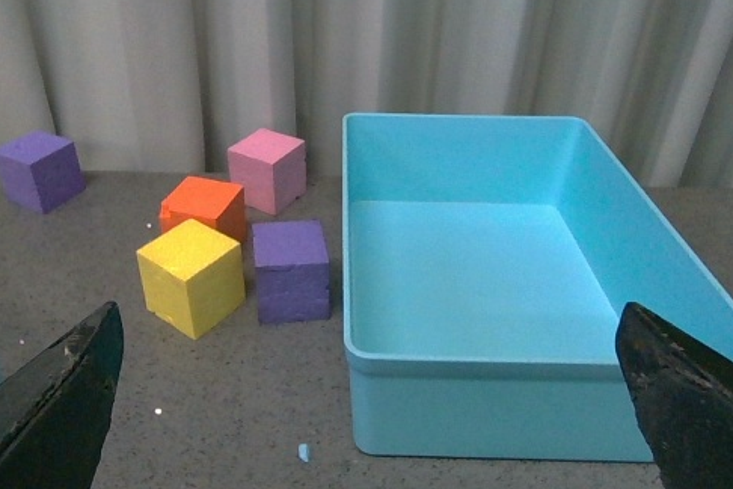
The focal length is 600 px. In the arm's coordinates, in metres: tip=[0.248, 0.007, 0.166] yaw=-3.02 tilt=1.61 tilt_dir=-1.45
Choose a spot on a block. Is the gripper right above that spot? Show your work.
Block: at (192, 267)
Going straight down, the gripper lands: below the picture
Gap right in the picture ~ -0.101 m
Gap up in the picture ~ 0.292 m
Picture right, in the arm's axes = (cos(yaw), sin(yaw)) = (cos(-3.02), sin(-3.02)) = (-0.993, -0.121)
Picture up, in the arm's axes = (-sin(yaw), cos(yaw)) = (0.121, -0.993)
Move = gap right * picture right + gap up * picture up = -0.101 * (-0.993, -0.121) + 0.292 * (0.121, -0.993) = (0.136, -0.278) m
Goal = tip + move = (0.248, 0.007) + (0.136, -0.278) = (0.384, -0.271) m
Distance to move = sqrt(0.136**2 + (-0.278)**2) = 0.309 m
Lined up (within 0.02 m)? 0.309 >= 0.02, so no
